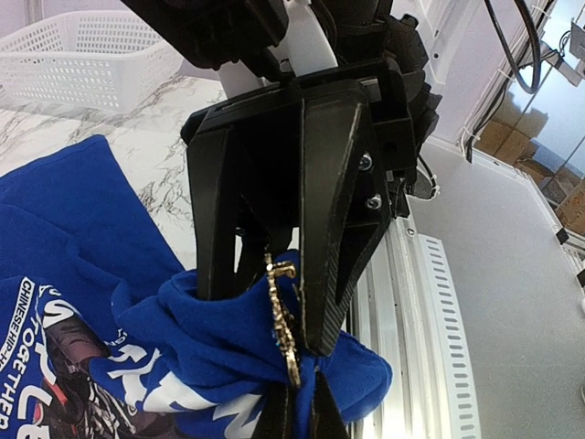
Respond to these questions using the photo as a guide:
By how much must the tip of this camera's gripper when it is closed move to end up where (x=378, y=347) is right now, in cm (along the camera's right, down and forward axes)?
(7.0, 5.4, 15.6)

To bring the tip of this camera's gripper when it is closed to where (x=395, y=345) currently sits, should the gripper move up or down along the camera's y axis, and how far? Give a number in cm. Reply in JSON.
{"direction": "down", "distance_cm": 5.4}

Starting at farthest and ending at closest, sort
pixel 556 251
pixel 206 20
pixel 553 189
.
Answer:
pixel 553 189 → pixel 556 251 → pixel 206 20

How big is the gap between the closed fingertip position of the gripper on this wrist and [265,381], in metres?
0.012

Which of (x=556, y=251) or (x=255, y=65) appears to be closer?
(x=255, y=65)

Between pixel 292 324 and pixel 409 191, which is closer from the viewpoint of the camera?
pixel 292 324

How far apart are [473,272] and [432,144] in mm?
316

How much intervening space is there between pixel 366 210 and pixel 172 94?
1.465ft

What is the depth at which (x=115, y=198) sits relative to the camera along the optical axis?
266mm

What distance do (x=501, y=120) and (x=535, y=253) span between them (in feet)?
7.381

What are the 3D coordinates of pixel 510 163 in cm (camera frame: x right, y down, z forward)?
(195.5, -57.5, 234.0)

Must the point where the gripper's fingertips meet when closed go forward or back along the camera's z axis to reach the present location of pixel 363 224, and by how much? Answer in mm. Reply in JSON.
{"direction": "forward", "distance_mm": 28}

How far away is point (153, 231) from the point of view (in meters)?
0.261

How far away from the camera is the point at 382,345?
25.2cm

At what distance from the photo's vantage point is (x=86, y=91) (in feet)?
1.093

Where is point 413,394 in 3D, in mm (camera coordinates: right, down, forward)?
(99, 144, 225)

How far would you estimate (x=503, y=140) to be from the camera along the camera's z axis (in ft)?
7.158

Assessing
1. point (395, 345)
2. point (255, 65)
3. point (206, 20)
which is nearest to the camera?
point (206, 20)

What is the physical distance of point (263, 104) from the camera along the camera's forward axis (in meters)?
0.113

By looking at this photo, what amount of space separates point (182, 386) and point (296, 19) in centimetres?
14.3

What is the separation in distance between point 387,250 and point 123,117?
39.3cm

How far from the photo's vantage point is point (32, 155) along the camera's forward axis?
11.22 inches

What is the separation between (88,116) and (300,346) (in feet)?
1.494

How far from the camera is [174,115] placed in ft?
1.320

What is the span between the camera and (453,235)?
1.266ft

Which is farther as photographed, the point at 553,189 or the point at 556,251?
the point at 553,189

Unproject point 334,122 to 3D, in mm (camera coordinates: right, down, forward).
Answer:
(11, -33, 94)
